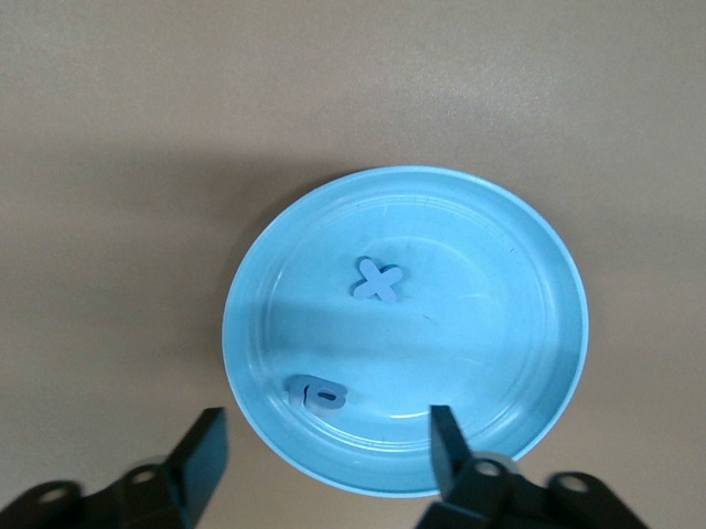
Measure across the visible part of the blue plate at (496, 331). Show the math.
True span ≈ 19.7 cm
Edges: (236, 401), (571, 257)
Span in the image = √((571 − 236)² + (401 − 257)²) = 365 px
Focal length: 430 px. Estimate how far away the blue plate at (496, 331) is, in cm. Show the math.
Distance = focal length × true span ÷ span in the image = 430 × 19.7 ÷ 365 = 23.2 cm
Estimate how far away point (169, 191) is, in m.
0.232
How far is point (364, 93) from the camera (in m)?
0.218
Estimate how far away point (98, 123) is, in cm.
22.2
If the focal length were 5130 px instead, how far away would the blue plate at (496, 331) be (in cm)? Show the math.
Distance = focal length × true span ÷ span in the image = 5130 × 19.7 ÷ 365 = 276.9 cm
